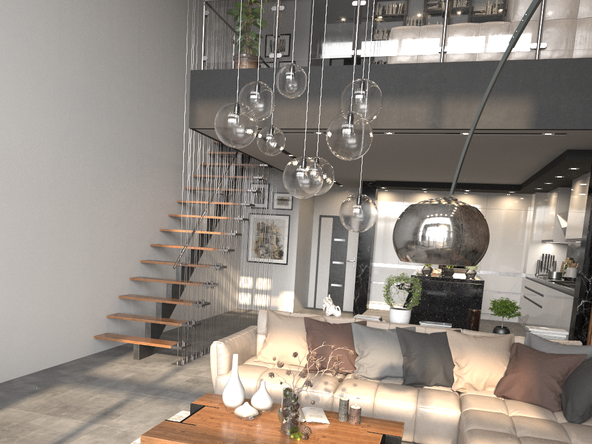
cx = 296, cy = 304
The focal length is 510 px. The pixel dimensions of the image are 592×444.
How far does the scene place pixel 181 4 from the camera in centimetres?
730

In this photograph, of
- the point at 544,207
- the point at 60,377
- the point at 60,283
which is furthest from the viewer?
the point at 544,207

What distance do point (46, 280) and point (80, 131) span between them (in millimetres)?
1683

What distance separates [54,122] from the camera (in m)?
5.19

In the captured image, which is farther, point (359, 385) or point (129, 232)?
point (129, 232)

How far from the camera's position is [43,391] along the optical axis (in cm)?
467

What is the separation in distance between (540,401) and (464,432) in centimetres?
84

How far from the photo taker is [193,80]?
541 centimetres

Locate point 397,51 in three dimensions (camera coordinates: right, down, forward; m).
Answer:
(0.98, -2.45, 4.89)

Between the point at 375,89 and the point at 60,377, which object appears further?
the point at 60,377

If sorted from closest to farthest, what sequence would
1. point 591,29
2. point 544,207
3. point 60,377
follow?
1. point 591,29
2. point 60,377
3. point 544,207

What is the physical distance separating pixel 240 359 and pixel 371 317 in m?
1.42

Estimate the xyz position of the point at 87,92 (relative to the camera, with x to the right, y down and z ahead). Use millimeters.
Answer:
(-2314, -2343, 5604)

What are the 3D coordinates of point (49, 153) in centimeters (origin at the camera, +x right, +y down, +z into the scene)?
(-252, -154, 516)

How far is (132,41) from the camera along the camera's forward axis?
6.29 metres

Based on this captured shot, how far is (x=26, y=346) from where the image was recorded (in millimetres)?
5106

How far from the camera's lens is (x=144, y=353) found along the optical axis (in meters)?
6.07

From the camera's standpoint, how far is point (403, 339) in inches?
174

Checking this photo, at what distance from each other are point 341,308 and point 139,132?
5947mm

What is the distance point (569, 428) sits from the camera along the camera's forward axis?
3.38 meters

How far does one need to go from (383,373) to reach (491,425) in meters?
1.12

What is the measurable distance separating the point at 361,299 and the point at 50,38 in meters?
6.41

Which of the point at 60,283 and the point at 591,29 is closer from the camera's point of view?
the point at 591,29
